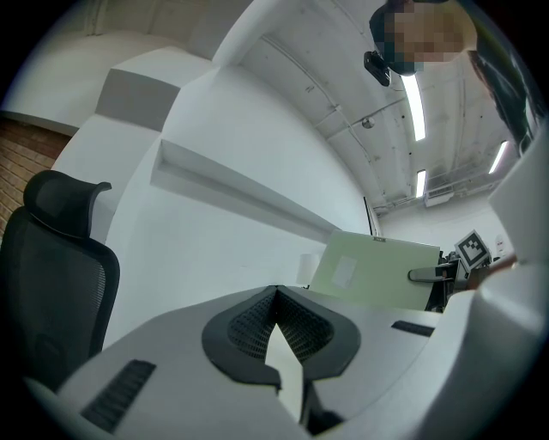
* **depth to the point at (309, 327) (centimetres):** 7
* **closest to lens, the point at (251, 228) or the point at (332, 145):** point at (251, 228)
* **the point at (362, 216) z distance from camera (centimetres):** 225
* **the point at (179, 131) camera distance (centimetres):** 46
